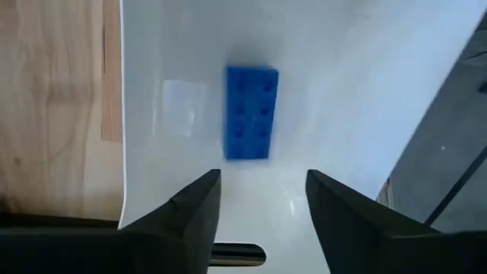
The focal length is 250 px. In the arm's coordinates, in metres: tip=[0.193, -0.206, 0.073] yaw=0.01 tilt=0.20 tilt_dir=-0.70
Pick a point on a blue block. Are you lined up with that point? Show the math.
Blue block: pixel (250, 113)
Spot straight below the gripper: (245, 120)
Gap right in the picture ≈ 0.004 m
Gap up in the picture ≈ 0.006 m
Picture right, in the arm's axes = (cos(yaw), sin(yaw)) = (cos(0.01), sin(0.01)) = (1.000, 0.010)
Picture up, in the arm's axes = (-sin(yaw), cos(yaw)) = (-0.010, 1.000)
Move = gap right · picture right + gap up · picture up = 0.004 · (1.000, 0.010) + 0.006 · (-0.010, 1.000) = (0.004, 0.006) m
Goal = tip + move = (0.193, -0.206) + (0.004, 0.006) = (0.197, -0.200) m
Distance to move = √(0.004² + 0.006²) = 0.007 m
Lined up (within 0.02 m)? 0.007 < 0.02, so yes
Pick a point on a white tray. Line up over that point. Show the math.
White tray: pixel (365, 91)
Spot straight below the gripper: (245, 120)
Gap right in the picture ≈ 0.095 m
Gap up in the picture ≈ 0.013 m
Picture right, in the arm's axes = (cos(yaw), sin(yaw)) = (cos(0.01), sin(0.01)) = (1.000, 0.010)
Picture up, in the arm's axes = (-sin(yaw), cos(yaw)) = (-0.010, 1.000)
Move = gap right · picture right + gap up · picture up = 0.095 · (1.000, 0.010) + 0.013 · (-0.010, 1.000) = (0.095, 0.014) m
Goal = tip + move = (0.193, -0.206) + (0.095, 0.014) = (0.288, -0.192) m
Distance to move = √(0.095² + 0.014²) = 0.096 m
Lined up already (within 0.02 m)? 0.096 ≥ 0.02, so no
